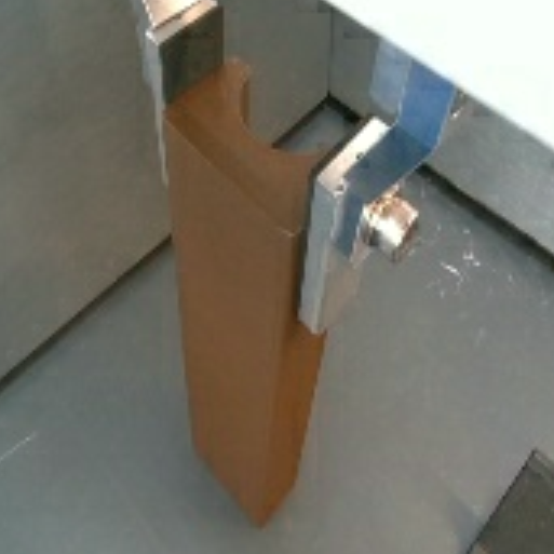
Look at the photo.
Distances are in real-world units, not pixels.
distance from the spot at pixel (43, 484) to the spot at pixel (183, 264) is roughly 0.13 m
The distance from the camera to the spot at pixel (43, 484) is 0.23 m.
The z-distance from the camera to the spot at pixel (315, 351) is 0.17 m.
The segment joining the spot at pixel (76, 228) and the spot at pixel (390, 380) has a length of 0.18 m.
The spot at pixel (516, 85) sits 0.08 m from the camera.
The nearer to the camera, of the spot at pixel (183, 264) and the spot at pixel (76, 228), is the spot at pixel (183, 264).
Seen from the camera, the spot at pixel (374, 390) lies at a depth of 0.27 m.
